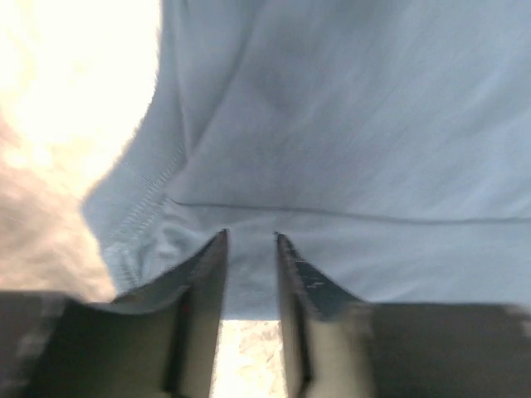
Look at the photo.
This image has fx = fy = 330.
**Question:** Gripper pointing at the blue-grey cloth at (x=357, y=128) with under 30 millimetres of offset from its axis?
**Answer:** no

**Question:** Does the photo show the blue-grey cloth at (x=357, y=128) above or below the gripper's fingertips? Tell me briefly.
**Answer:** In the photo, the blue-grey cloth at (x=357, y=128) is above the gripper's fingertips.

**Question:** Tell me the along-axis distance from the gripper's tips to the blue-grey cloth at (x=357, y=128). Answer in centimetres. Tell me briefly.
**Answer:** The axial distance from the jaws to the blue-grey cloth at (x=357, y=128) is 4.7 centimetres.

